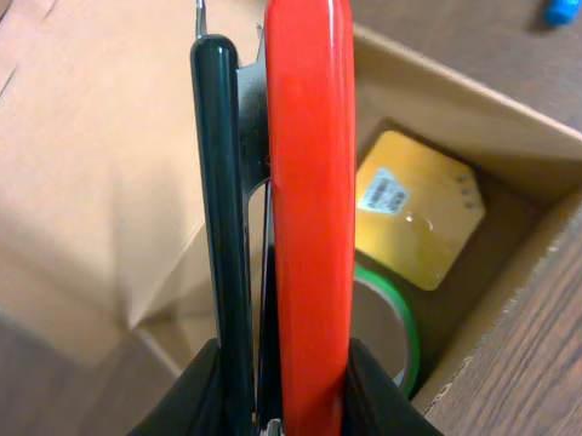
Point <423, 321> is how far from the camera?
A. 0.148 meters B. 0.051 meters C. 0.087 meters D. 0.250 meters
D
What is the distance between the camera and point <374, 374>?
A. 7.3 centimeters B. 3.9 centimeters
A
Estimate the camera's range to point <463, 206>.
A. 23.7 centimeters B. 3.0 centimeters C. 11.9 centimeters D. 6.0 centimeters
A
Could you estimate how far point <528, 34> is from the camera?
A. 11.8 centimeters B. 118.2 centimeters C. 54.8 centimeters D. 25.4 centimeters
D
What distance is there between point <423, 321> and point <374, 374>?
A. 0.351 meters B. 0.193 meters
B
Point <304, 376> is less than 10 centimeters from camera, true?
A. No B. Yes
B
